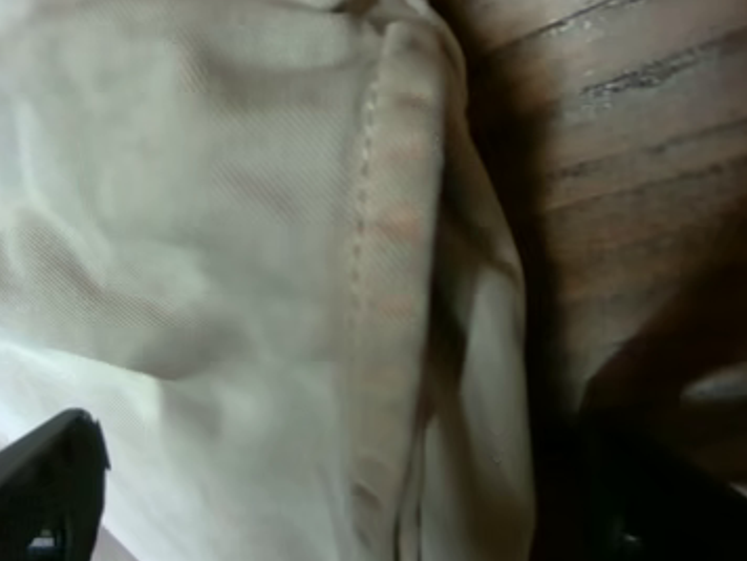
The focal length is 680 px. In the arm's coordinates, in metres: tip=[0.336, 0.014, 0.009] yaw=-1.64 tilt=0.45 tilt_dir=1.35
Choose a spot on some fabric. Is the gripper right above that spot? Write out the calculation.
Fabric: at (80, 173)
Spot straight below the gripper: (391, 371)
Gap right in the image ≈ -0.058 m
Gap up in the image ≈ 0.027 m
Image right, in the arm's axes = (cos(yaw), sin(yaw)) = (cos(-1.64), sin(-1.64)) = (-0.069, -0.998)
Image up, in the arm's axes = (-sin(yaw), cos(yaw)) = (0.998, -0.069)
Move = gap right * image right + gap up * image up = -0.058 * (-0.069, -0.998) + 0.027 * (0.998, -0.069) = (0.031, 0.056) m
Goal = tip + move = (0.336, 0.014) + (0.031, 0.056) = (0.367, 0.070) m
Distance to move = sqrt(0.031^2 + 0.056^2) = 0.064 m
Lined up (within 0.02 m)? 0.064 >= 0.02, so no
